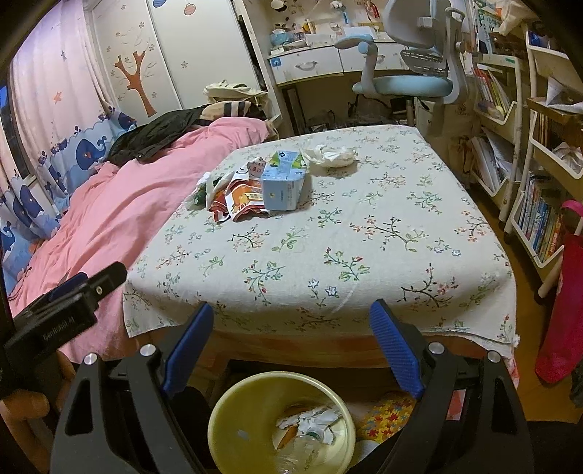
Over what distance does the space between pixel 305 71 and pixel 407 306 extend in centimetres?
137.1

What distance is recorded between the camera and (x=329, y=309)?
19.2 cm

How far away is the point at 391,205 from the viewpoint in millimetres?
250

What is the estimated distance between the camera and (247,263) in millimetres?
239

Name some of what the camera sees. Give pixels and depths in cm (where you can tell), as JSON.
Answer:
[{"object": "light blue carton", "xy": [282, 188], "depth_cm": 27.5}, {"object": "red bag", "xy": [561, 310]}, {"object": "pink cover", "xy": [109, 204], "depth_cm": 42.0}, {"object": "yellow bin", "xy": [233, 408], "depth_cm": 29.5}, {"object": "floral cloth", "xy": [364, 255], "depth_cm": 20.4}, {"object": "blue desk chair", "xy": [408, 80], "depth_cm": 52.9}]

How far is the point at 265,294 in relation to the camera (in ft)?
0.680

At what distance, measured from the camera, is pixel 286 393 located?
382 millimetres

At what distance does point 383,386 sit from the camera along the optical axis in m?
0.421

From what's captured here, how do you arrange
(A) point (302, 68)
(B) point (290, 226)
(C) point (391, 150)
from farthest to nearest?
(A) point (302, 68)
(C) point (391, 150)
(B) point (290, 226)

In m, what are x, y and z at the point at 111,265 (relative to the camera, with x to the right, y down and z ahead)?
(-0.142, 0.016, 0.135)

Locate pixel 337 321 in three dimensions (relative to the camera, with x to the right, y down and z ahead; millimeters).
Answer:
(43, 71, 199)

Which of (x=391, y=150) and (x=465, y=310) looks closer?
(x=465, y=310)

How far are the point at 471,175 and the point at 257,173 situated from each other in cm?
103.7

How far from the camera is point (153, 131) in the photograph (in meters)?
0.912

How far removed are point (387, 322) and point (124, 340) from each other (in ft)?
1.183

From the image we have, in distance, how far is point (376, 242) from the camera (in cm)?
21.3

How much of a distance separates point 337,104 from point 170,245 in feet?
5.760

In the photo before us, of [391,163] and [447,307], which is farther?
[391,163]
